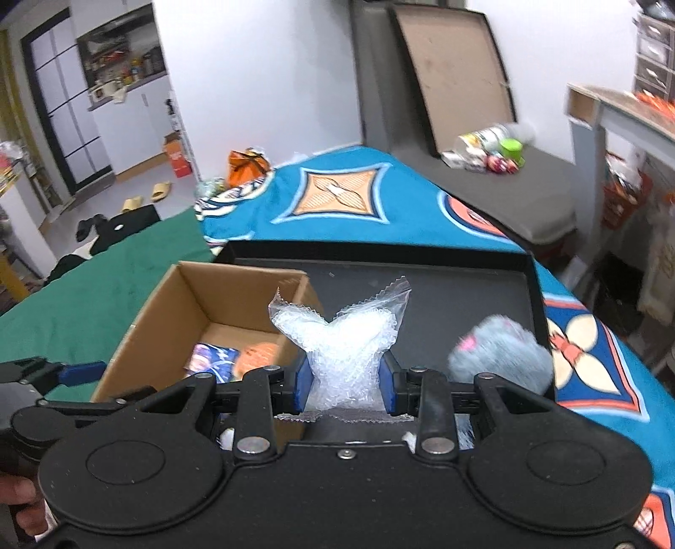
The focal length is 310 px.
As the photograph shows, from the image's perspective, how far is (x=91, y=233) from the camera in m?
1.537

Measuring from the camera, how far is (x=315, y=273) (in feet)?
1.307

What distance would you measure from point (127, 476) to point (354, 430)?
0.244m

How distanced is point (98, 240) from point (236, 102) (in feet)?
2.875

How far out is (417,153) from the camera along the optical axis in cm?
70.8

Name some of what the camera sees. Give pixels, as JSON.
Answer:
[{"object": "clear bubble-wrap bag", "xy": [346, 342]}]

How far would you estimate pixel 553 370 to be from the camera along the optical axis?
0.684ft

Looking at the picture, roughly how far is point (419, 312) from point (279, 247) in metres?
0.202

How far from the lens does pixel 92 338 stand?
371 mm

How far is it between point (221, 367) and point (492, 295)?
0.973 feet

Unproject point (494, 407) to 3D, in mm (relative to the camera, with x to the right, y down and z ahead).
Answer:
(38, 33, 70)

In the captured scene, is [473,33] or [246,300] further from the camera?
[473,33]

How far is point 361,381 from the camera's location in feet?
0.395

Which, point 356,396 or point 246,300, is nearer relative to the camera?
point 356,396

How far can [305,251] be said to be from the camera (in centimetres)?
40.6

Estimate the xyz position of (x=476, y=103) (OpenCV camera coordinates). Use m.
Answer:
(0.346, -0.469, 0.700)

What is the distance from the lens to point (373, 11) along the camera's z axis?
53.9 centimetres

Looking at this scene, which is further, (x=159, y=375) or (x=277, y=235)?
(x=277, y=235)
